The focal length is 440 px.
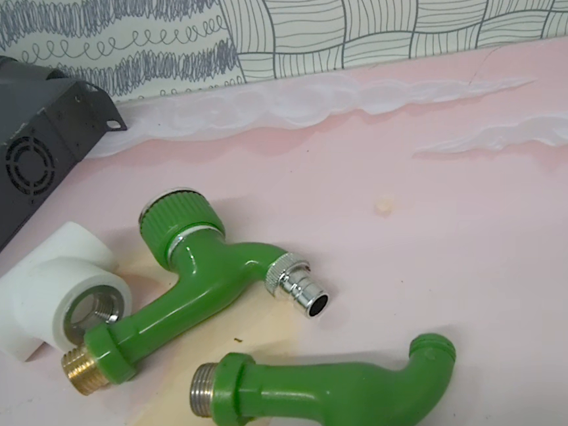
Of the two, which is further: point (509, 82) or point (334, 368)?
point (509, 82)

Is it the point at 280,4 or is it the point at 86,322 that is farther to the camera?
the point at 280,4

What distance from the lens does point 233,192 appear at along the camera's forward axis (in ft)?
1.035

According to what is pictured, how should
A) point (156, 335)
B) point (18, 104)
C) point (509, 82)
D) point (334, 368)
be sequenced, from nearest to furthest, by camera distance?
point (334, 368) < point (156, 335) < point (509, 82) < point (18, 104)

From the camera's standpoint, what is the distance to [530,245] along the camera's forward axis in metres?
0.216

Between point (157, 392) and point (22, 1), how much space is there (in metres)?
0.365

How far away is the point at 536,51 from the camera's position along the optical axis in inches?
14.08

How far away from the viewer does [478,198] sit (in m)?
0.251

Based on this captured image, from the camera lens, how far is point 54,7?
443mm

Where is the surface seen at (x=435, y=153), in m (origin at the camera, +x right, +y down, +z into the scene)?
(0.106, -0.039, 0.291)

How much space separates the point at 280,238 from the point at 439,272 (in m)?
0.097

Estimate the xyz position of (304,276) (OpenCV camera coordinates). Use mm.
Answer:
(12, 29, 222)

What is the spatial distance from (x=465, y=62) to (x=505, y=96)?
0.066 m

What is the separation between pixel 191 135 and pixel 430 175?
19.9 cm

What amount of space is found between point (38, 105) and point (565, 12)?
46.2 centimetres

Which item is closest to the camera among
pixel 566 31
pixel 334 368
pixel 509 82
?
pixel 334 368

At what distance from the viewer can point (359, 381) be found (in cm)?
16.9

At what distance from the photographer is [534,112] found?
297mm

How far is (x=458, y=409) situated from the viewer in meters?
0.170

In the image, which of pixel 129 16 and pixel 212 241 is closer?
pixel 212 241

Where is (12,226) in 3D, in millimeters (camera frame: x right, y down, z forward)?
(-168, 9, 337)

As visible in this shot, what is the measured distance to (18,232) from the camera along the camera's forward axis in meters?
0.341

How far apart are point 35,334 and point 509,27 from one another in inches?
17.23
